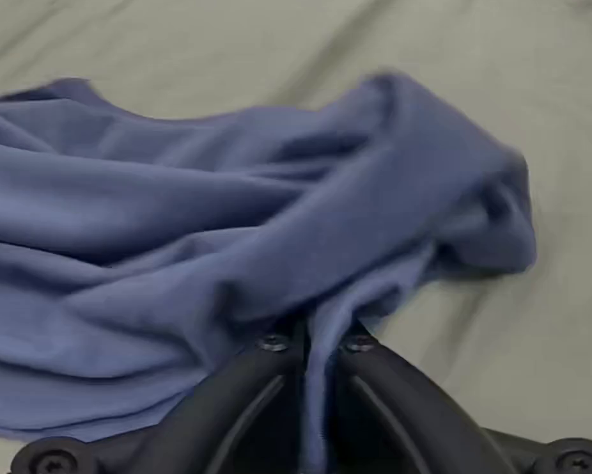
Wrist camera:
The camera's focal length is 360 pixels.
dist the spot at pixel (400, 18) to the spot at pixel (329, 95) (millimetres)	147
line length the spot at pixel (529, 260) to the spot at pixel (555, 79) (millimetres)	196
depth reading for the spot at pixel (329, 95) (millimetres)	222
Distance (the spot at pixel (398, 64), the spot at pixel (394, 332)) (millimetres)	197
the spot at pixel (456, 373) camera range (millimetres)	134
